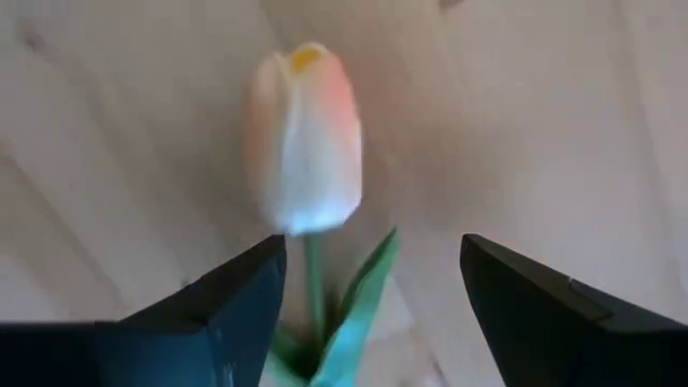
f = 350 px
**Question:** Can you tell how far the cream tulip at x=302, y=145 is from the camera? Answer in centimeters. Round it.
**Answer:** About 10 cm.

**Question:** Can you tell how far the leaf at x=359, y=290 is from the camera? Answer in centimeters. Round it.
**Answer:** About 13 cm.

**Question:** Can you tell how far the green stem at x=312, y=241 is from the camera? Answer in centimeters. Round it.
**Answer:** About 13 cm.

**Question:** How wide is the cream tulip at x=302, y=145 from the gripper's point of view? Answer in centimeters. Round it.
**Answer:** I'd put it at 4 cm.

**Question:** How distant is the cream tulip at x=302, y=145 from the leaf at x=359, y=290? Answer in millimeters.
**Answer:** roughly 61 mm

